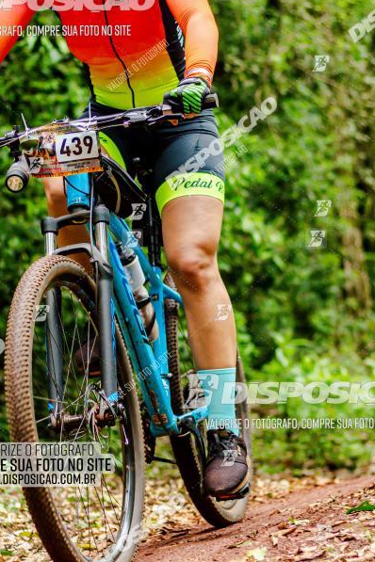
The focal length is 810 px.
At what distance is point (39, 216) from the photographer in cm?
603

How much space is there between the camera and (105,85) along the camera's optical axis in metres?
3.51

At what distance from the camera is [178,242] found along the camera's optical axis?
3.18 metres

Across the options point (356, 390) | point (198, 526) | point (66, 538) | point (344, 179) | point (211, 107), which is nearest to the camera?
point (66, 538)

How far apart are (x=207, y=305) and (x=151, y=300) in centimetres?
35

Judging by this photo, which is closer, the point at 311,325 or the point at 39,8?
the point at 39,8

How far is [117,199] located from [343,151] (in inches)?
314

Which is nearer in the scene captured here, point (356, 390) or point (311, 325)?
point (356, 390)

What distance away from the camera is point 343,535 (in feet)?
9.78

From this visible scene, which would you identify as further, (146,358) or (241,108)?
(241,108)

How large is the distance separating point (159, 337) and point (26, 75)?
10.3 ft

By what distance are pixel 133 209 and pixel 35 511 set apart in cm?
141

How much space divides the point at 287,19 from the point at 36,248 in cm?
394

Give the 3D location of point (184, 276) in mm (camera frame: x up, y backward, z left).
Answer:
(19, -3199, 13)

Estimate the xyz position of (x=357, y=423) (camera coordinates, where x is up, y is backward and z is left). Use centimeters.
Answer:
(-126, -717, -150)

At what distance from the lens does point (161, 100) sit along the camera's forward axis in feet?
11.4

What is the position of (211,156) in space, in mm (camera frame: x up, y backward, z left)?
(507, -3286, -98)

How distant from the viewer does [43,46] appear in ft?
18.9

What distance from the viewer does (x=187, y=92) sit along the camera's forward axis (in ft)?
8.78

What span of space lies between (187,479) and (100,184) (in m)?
1.45

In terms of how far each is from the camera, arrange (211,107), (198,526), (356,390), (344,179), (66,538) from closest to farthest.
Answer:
(66,538) < (211,107) < (198,526) < (356,390) < (344,179)

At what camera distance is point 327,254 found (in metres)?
11.0

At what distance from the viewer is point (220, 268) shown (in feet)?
23.5
